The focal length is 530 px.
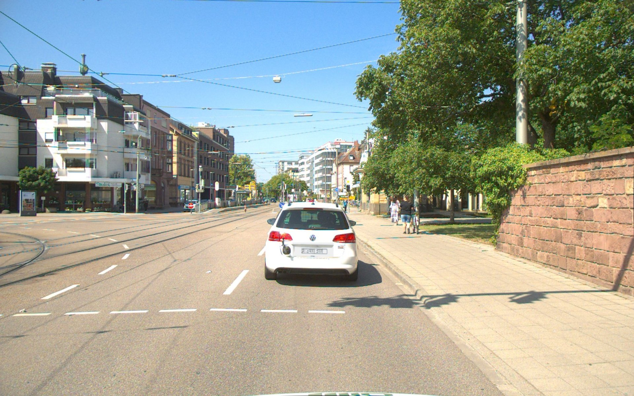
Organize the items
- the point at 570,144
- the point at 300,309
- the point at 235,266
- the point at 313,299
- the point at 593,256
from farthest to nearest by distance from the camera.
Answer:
the point at 570,144, the point at 235,266, the point at 593,256, the point at 313,299, the point at 300,309

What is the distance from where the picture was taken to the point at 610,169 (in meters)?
8.52

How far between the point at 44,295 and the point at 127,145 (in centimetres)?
6254

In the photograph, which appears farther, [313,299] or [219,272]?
[219,272]

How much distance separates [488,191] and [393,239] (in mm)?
5682

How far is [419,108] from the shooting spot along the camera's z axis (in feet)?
66.2

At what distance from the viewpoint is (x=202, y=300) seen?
7858mm

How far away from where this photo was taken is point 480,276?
9653 millimetres

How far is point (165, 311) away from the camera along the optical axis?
723 centimetres

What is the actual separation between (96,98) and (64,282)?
5554 cm

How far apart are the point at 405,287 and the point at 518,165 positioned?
438 cm

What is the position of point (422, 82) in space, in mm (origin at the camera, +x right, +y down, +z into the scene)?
(3419, -3621, 18089)

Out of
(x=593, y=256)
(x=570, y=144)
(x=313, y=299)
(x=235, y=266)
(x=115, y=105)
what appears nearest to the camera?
(x=313, y=299)

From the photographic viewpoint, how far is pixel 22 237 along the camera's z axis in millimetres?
22402

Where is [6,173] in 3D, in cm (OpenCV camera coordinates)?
(-3436, -221, 5800)

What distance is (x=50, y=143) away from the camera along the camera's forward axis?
60.5 m

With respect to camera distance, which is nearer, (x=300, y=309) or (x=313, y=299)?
(x=300, y=309)

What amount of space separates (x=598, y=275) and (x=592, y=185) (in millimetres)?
1444

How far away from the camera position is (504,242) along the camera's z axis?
1328cm

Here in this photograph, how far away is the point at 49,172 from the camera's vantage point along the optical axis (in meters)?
56.0

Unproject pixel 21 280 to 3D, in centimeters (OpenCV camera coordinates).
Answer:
(-605, 164, 1073)

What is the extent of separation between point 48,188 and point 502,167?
177 feet

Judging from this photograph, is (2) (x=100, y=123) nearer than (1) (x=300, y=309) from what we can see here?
No
